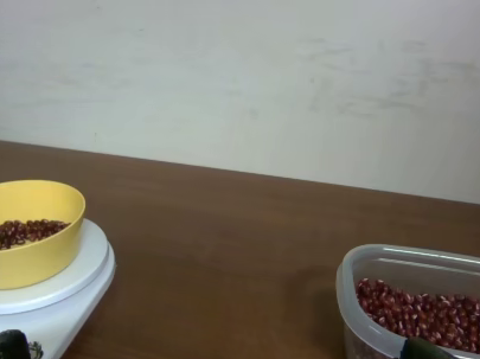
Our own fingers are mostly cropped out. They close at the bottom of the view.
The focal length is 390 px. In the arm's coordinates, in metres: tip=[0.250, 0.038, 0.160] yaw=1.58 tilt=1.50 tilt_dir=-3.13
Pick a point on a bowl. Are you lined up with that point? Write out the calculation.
Bowl: at (7, 256)
Where the gripper would land, going straight down: below the image
Offset right in the image: about -0.152 m
Offset up in the image: about 0.162 m
Image right, in the arm's axes = (cos(yaw), sin(yaw)) = (cos(1.58), sin(1.58)) = (-0.009, 1.000)
Image up, in the arm's axes = (-sin(yaw), cos(yaw)) = (-1.000, -0.009)
Move = offset right * image right + offset up * image up = -0.152 * (-0.009, 1.000) + 0.162 * (-1.000, -0.009) = (-0.161, -0.153) m
Target = tip + move = (0.250, 0.038) + (-0.161, -0.153) = (0.089, -0.115) m
Distance to move = sqrt((-0.161)^2 + (-0.153)^2) = 0.222 m
Lined up (within 0.02 m)? 0.222 >= 0.02, so no
